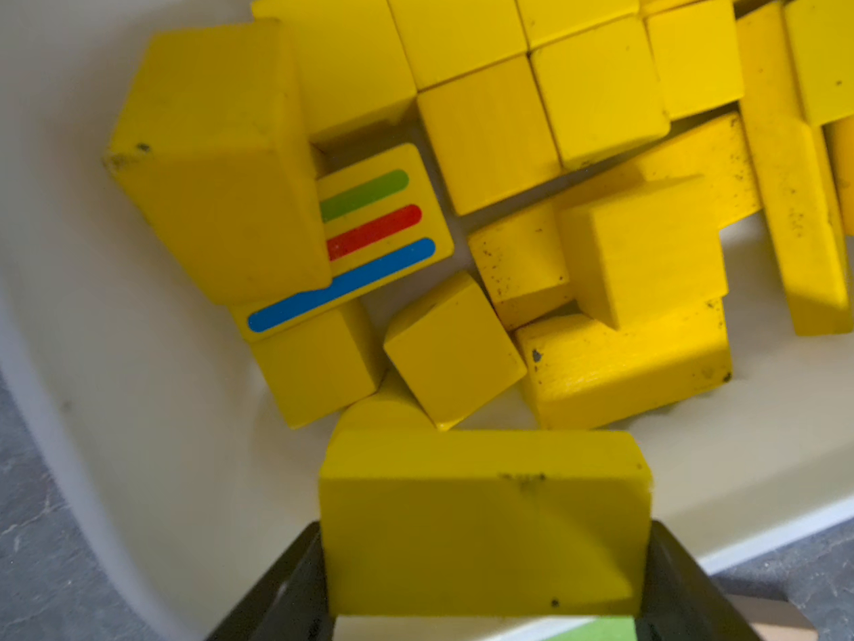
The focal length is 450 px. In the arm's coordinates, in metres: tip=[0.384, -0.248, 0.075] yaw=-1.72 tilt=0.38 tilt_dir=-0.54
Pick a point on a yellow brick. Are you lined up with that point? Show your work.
Yellow brick: pixel (481, 524)
Where the gripper would land: (480, 548)
Gap right in the picture: about -0.001 m
Gap up in the picture: about 0.012 m
Picture right, in the arm's axes = (cos(yaw), sin(yaw)) = (cos(-1.72), sin(-1.72)) = (-0.149, -0.989)
Picture up, in the arm's axes = (-sin(yaw), cos(yaw)) = (0.989, -0.149)
Move = gap right * picture right + gap up * picture up = -0.001 * (-0.149, -0.989) + 0.012 * (0.989, -0.149) = (0.012, -0.001) m
New position = tip + move = (0.384, -0.248) + (0.012, -0.001) = (0.396, -0.249) m
Distance to move = sqrt(0.012^2 + (-0.001)^2) = 0.012 m
Lined up (within 0.02 m)? 0.012 < 0.02, so yes
